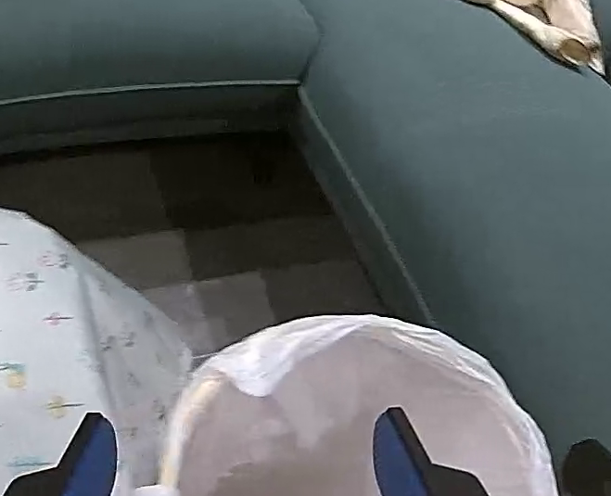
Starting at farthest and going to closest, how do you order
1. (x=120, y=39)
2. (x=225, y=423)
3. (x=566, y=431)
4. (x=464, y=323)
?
(x=120, y=39), (x=464, y=323), (x=566, y=431), (x=225, y=423)

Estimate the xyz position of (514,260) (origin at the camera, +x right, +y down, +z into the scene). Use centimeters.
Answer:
(22.9, 1.3, 59.8)

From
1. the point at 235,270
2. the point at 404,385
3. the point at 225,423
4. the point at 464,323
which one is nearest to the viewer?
the point at 225,423

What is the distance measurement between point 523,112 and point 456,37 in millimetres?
195

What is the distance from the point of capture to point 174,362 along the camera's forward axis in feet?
1.609

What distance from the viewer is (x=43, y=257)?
14.32 inches

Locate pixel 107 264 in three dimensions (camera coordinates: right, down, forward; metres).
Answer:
(-0.328, 0.026, 0.907)

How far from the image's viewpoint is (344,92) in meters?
0.783

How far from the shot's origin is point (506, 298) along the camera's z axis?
0.577m

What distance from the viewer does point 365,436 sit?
1.466ft

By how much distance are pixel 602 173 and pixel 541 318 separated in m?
0.325

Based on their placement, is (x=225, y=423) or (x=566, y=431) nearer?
(x=225, y=423)

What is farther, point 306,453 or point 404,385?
point 306,453

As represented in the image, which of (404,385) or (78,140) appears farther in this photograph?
(78,140)

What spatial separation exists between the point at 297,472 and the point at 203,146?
828 millimetres

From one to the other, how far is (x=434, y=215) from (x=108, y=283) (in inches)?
14.86

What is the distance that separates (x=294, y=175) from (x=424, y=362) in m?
0.846

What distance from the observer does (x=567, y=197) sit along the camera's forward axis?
69.0 cm

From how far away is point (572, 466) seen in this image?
0.520 feet

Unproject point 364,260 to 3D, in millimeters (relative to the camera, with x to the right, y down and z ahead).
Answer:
(84, 18, 807)

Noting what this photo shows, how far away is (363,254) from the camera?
2.663 feet

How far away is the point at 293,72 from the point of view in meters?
0.843

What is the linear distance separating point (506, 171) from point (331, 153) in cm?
24.7
